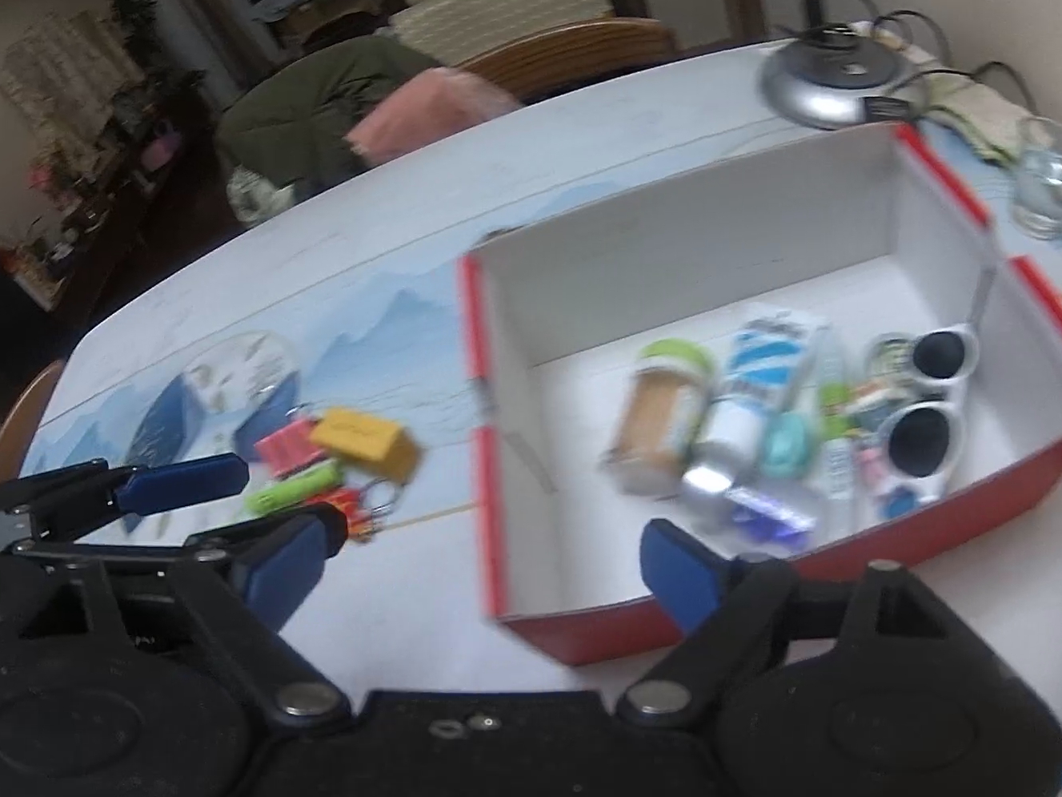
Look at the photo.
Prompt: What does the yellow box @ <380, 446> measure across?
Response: 3.6 cm

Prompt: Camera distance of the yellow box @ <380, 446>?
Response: 38.4 cm

